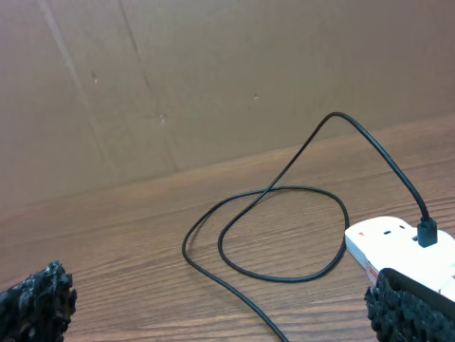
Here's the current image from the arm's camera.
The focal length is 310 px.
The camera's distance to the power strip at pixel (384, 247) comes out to 26.1 cm.
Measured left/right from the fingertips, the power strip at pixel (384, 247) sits 13.3 cm right.
